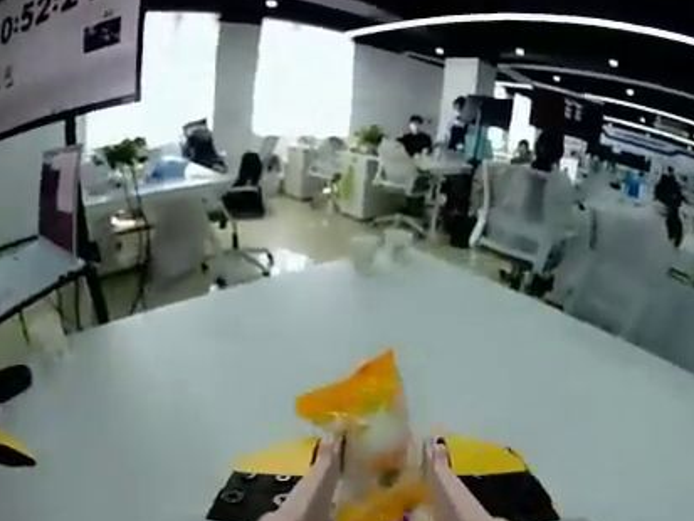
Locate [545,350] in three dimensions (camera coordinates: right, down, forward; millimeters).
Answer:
(387, 176, 606)

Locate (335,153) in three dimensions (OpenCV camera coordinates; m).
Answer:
(-0.160, -1.316, 4.264)

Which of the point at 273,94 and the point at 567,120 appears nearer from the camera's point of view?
the point at 567,120

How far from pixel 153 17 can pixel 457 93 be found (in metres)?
4.994

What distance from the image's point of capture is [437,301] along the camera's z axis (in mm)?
779

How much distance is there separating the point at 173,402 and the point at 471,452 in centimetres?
48.8

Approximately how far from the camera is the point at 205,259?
2.592 metres

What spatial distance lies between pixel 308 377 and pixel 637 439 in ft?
1.784

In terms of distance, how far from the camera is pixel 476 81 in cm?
525.9

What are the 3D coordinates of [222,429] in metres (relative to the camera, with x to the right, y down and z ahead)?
(-0.170, 0.221, 0.416)

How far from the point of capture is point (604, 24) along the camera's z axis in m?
2.100

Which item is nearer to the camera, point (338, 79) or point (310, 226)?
point (310, 226)

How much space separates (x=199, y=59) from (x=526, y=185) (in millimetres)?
4276

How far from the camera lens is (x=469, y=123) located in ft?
11.785

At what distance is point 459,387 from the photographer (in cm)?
51.5

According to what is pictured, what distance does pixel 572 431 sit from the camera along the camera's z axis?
0.406 meters

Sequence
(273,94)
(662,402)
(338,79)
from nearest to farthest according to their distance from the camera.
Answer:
(662,402)
(273,94)
(338,79)

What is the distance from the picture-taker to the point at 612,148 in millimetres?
4808

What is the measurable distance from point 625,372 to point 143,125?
488.0 cm

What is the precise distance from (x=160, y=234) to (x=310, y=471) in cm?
268.1

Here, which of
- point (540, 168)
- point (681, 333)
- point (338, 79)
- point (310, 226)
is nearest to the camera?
point (681, 333)

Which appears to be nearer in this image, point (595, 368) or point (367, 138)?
point (595, 368)

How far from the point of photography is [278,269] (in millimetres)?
2783
